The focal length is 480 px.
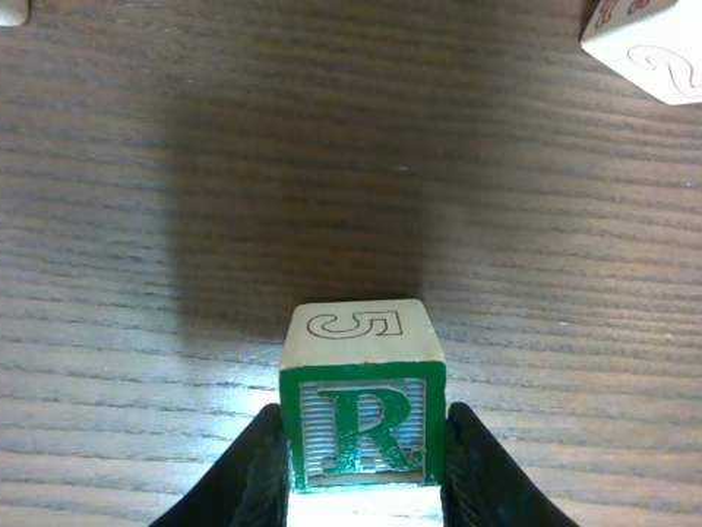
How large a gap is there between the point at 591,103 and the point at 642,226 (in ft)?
0.111

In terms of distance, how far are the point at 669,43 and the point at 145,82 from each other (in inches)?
4.05

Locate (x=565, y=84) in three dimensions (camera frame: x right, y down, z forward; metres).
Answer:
(0.049, -0.041, 0.108)

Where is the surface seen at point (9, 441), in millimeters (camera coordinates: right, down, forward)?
(-82, 43, 114)

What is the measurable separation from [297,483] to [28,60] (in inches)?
3.90

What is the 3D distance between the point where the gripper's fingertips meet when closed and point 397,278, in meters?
0.037

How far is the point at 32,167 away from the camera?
10.0 centimetres

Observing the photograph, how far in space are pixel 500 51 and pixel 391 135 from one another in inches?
1.20

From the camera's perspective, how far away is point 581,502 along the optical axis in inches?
5.34

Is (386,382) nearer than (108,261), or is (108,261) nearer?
(386,382)

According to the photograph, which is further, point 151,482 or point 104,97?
point 151,482

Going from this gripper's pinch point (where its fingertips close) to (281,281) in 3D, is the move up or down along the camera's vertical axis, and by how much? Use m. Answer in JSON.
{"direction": "up", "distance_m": 0.030}

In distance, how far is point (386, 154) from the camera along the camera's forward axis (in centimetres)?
10.7

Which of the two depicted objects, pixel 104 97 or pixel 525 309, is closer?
pixel 104 97

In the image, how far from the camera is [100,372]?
0.112 m

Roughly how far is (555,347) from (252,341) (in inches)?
3.05

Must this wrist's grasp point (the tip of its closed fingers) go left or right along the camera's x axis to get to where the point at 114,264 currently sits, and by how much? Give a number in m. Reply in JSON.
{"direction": "left", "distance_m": 0.053}

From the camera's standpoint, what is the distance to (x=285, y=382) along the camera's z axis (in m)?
0.085

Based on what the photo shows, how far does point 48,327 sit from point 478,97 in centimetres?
11.1

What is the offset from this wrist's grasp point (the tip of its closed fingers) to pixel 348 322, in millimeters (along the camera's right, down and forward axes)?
(0, -21, 5)

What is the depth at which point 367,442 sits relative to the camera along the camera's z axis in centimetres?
8.7

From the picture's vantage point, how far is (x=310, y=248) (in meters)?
0.110

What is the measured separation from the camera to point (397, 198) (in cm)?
11.0

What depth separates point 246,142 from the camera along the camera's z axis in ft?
0.340

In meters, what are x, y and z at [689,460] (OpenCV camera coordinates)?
(0.099, 0.058, 0.136)
